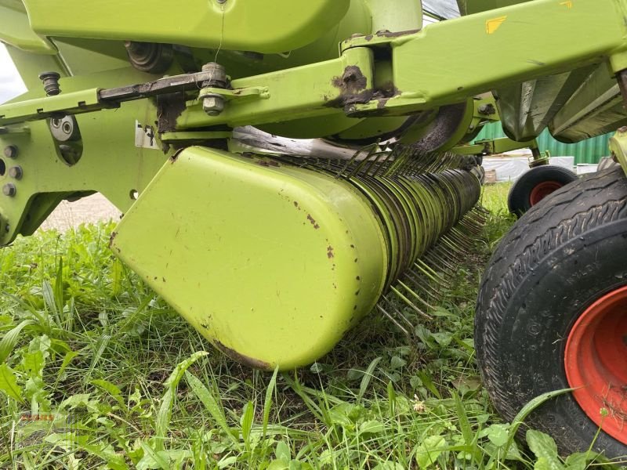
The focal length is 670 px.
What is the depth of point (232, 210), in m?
0.882
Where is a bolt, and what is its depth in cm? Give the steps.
Location: (214, 82)
Opposite edges: (212, 115), (215, 63)
Apparent span = sqrt((215 - 212)^2 + (115 - 63)^2) = 52 px
Real span: about 7.1 cm
Distance = focal length * real span / apparent span = 670 * 7.1 / 52 = 91.5 cm
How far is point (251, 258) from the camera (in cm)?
87.7
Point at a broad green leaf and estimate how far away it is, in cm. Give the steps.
Location: (170, 398)
Opposite edges: (154, 449), (197, 351)
Apparent span = sqrt((197 - 154)^2 + (449 - 351)^2) = 107 px
Real span: about 14.1 cm
Distance = focal length * real span / apparent span = 670 * 14.1 / 107 = 88.3 cm
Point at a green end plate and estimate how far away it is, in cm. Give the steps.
Location: (257, 253)
Opposite edges: (130, 211), (379, 295)
Apparent span = sqrt((379 - 130)^2 + (295 - 211)^2) = 263 px
Real span: about 34.7 cm
Distance = focal length * real span / apparent span = 670 * 34.7 / 263 = 88.4 cm
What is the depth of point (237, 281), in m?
0.883
